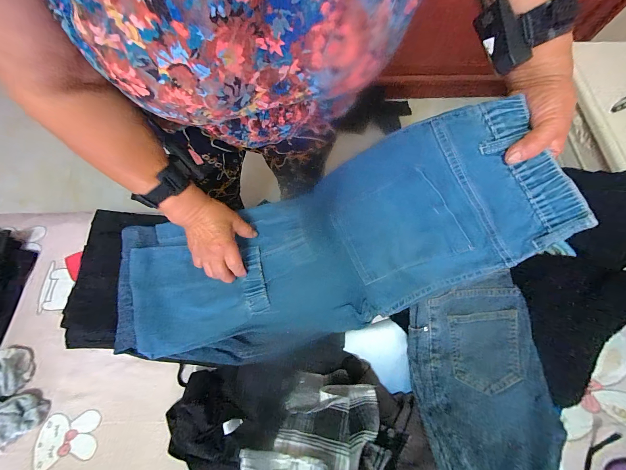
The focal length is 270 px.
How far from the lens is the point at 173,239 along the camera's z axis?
46.8 cm

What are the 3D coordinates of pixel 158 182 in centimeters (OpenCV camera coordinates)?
(-20.0, -6.8, 34.4)

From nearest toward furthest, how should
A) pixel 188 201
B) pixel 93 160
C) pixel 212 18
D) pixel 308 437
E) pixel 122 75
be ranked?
1. pixel 212 18
2. pixel 122 75
3. pixel 93 160
4. pixel 308 437
5. pixel 188 201

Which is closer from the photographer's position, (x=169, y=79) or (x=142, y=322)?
(x=169, y=79)

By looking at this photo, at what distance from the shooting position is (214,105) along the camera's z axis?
22.2 centimetres

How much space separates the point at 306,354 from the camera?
0.454m

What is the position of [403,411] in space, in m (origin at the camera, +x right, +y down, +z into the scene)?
(0.146, 0.284, 0.427)

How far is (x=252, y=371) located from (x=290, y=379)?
0.210 feet

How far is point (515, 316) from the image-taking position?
44.9cm

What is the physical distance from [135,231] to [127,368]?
23.6cm

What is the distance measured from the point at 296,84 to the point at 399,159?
7.97 inches

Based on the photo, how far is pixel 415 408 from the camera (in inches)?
16.99

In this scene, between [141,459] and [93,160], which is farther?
[141,459]

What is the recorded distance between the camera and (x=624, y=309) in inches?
19.27

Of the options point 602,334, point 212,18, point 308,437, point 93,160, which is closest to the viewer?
point 212,18

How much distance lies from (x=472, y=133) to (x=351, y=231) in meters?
0.213

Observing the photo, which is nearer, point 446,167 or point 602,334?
point 446,167

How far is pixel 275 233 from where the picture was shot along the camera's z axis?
500 millimetres

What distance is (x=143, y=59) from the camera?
180 millimetres

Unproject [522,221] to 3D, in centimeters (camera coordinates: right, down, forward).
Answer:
(25.8, -1.7, 32.7)

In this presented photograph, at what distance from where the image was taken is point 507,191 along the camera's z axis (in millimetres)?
321

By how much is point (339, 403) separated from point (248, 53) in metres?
0.402

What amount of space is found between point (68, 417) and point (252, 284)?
0.366 meters
